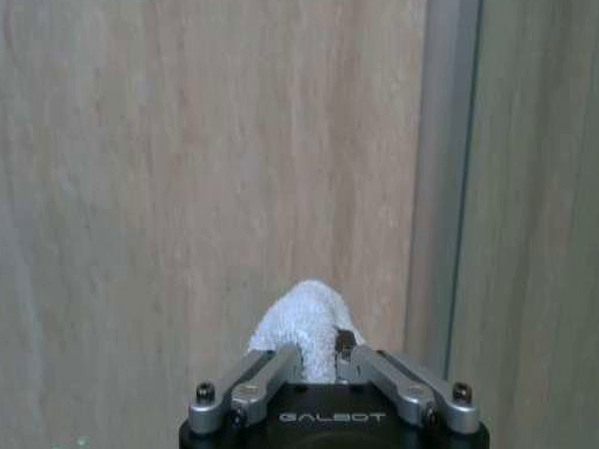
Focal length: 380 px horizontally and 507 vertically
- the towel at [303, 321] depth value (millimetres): 194
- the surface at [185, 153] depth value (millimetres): 327
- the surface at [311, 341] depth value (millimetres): 188
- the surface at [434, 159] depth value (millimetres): 383
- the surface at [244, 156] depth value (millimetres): 343
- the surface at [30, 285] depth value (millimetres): 309
